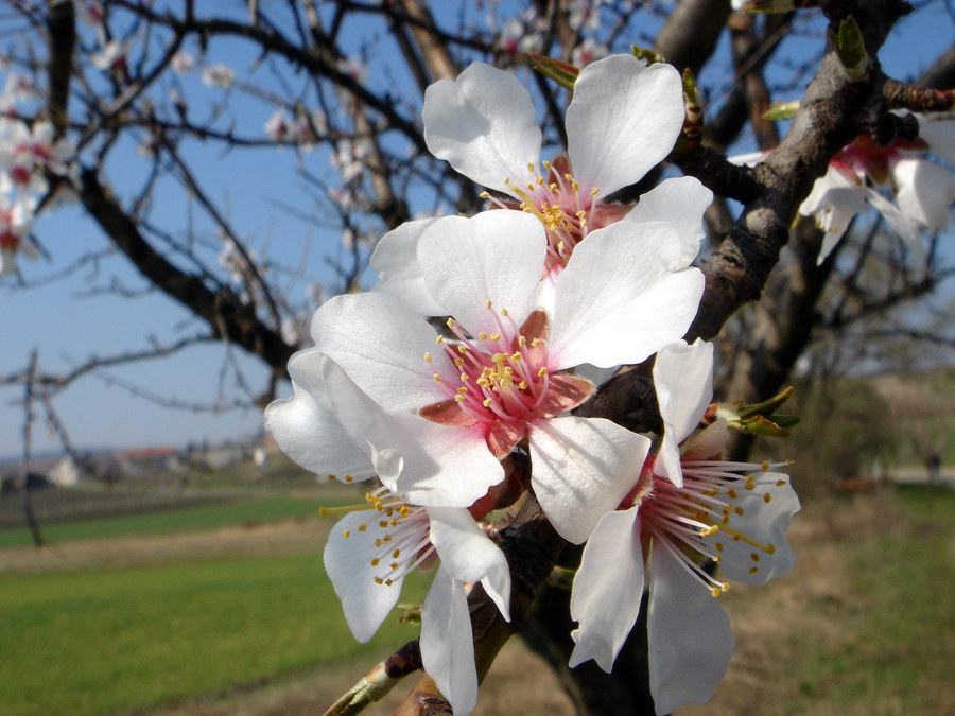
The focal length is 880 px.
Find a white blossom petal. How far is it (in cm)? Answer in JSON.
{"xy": [418, 447], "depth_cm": 7.7}
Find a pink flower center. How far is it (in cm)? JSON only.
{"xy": [502, 380], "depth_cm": 8.6}
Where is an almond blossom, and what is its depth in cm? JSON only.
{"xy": [516, 354], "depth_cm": 8.5}
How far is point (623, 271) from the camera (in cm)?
7.9
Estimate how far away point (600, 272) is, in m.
0.080
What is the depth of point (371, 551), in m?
0.092
